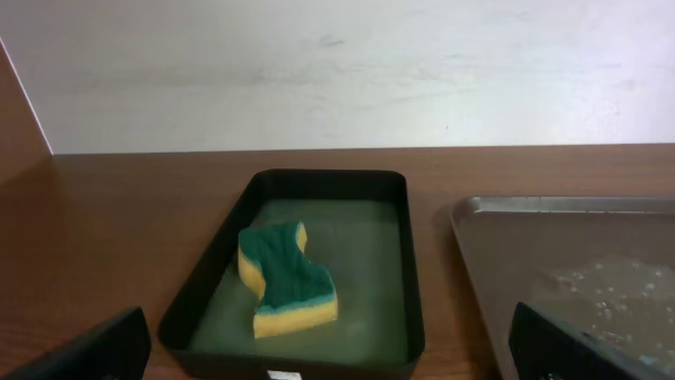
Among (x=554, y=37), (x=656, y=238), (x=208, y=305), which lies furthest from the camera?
(x=554, y=37)

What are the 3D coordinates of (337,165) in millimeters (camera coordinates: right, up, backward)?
(0, 37, -565)

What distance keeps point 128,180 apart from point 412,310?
1.548 ft

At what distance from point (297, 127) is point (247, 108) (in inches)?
3.44

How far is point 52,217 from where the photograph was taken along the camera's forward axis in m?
0.47

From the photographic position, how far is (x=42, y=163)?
2.042ft

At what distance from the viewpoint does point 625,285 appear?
32.8 centimetres

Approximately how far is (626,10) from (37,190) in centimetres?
88.4

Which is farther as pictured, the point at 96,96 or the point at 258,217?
the point at 96,96

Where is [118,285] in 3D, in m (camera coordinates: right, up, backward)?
(-0.216, -0.094, -0.355)

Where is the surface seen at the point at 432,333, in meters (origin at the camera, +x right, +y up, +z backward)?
(0.076, -0.115, -0.293)

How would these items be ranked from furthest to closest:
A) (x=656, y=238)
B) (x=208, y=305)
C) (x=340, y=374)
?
(x=656, y=238), (x=208, y=305), (x=340, y=374)

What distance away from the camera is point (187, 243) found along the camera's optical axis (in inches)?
16.14

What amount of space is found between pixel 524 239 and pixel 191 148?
527 mm

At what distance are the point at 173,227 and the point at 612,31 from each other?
65.3 cm

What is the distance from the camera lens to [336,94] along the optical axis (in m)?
0.58

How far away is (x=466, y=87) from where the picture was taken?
567 mm

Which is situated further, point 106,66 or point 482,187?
point 106,66

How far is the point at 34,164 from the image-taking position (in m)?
0.62

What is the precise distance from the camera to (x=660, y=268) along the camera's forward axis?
1.131 ft

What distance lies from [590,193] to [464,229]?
194 millimetres

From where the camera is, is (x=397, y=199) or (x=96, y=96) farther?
(x=96, y=96)

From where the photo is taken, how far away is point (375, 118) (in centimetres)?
59.5
